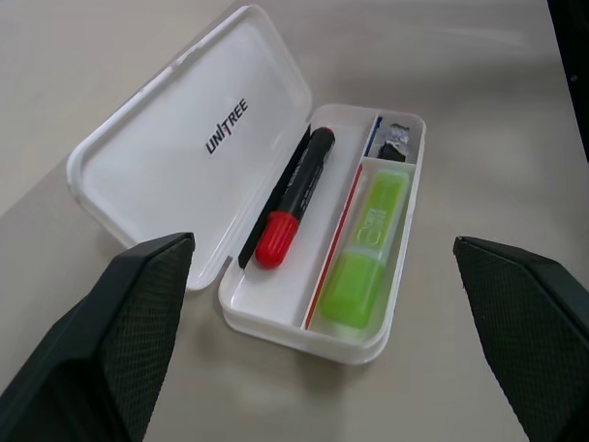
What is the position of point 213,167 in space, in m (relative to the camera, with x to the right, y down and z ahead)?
(-0.047, -0.031, 0.224)

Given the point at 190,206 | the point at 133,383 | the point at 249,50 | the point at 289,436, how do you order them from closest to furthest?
the point at 133,383
the point at 289,436
the point at 190,206
the point at 249,50

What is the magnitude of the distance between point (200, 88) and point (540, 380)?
21.3 cm

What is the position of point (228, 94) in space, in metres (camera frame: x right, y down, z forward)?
(-0.042, -0.080, 0.242)

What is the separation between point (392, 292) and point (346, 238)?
0.049 metres

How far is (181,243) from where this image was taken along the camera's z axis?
0.096 m

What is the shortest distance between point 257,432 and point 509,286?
0.133m

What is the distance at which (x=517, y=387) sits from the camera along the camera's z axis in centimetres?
7.3

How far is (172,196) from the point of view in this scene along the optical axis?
0.648 ft

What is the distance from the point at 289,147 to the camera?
278 millimetres

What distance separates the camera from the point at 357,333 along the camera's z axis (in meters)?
0.192

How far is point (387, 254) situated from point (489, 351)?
5.26 inches

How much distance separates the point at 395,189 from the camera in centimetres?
24.4

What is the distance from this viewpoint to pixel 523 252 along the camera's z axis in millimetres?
82

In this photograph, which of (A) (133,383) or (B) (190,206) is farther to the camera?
(B) (190,206)

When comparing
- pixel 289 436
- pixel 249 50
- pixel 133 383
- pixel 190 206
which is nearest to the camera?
pixel 133 383

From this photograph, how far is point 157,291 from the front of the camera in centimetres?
7.8

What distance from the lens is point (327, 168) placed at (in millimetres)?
281

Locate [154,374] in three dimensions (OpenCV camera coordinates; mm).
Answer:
(-28, 30, 75)

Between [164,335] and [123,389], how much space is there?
1.7 centimetres

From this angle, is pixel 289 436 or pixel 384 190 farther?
pixel 384 190

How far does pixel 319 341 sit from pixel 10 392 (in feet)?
0.451

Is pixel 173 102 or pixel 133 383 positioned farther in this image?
pixel 173 102
